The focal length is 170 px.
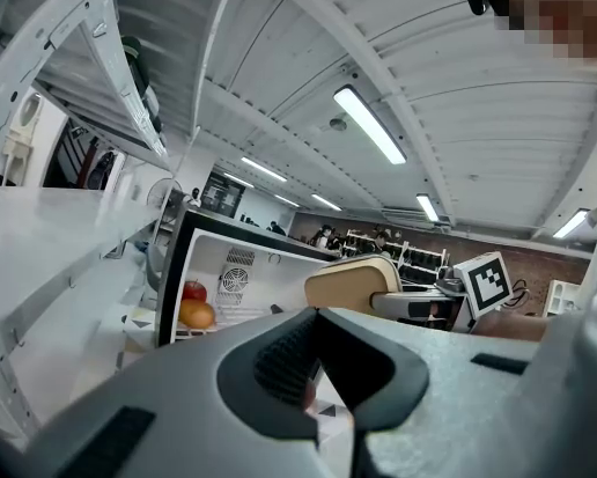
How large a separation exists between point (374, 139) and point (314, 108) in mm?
954

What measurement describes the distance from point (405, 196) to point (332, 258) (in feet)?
12.530

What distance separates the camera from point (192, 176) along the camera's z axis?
14.573 feet

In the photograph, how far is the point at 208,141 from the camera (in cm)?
392.9

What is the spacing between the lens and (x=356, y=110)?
1.295 m

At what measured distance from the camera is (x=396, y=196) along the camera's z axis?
3.614 m

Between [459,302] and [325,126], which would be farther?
[325,126]

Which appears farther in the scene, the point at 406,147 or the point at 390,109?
the point at 406,147

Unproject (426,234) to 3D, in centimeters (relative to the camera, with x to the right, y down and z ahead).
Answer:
(330.8, -7.2, 387.6)

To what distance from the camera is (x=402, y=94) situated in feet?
3.854

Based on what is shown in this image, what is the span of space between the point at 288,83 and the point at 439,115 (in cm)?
173.6

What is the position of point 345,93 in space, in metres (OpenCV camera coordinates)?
(0.381, -1.230, 1.155)

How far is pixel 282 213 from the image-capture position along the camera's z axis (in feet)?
16.363

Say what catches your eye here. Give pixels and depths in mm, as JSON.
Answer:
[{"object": "open fridge", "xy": [243, 278], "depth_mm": 551}, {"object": "container", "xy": [349, 280], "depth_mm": 262}, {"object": "orange", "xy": [200, 314], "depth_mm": 354}]

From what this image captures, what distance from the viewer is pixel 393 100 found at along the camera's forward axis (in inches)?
46.02

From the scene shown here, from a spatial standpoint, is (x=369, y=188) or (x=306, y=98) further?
(x=369, y=188)

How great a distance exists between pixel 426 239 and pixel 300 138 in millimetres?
3886

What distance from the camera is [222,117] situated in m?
2.777
